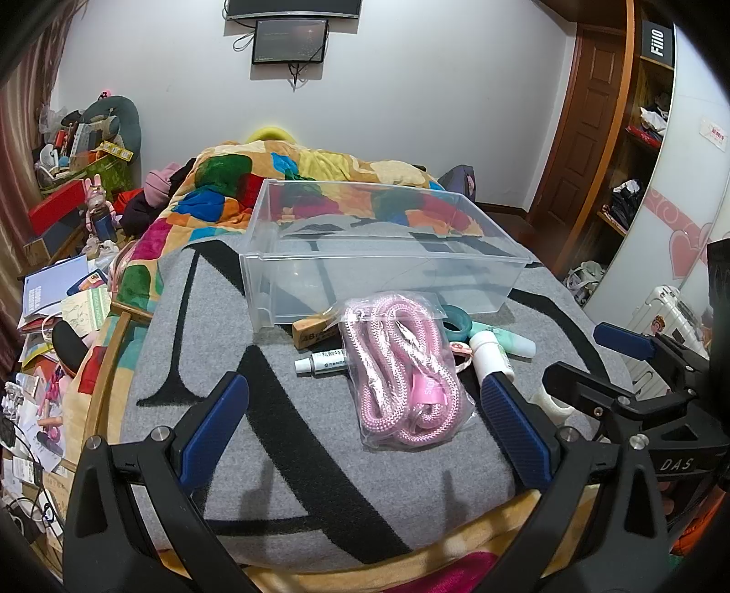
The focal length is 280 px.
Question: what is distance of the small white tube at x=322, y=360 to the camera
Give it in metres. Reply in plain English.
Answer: Depth: 0.194 metres.

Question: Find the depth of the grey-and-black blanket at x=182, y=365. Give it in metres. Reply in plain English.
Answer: I'd estimate 0.179 metres.

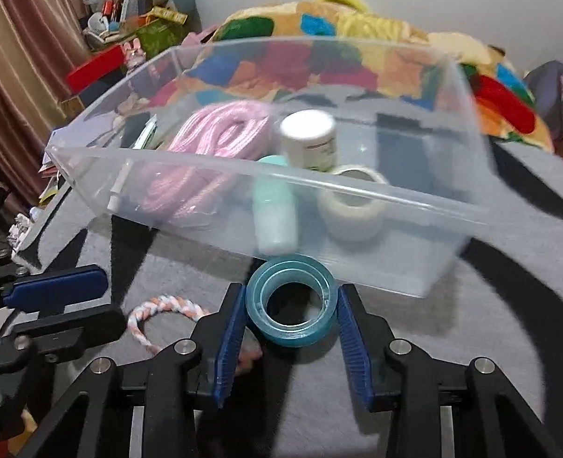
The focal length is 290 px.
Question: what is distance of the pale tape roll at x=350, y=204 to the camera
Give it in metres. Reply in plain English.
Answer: Depth: 0.093 metres.

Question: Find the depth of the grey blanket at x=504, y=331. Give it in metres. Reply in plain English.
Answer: I'd estimate 0.107 metres.

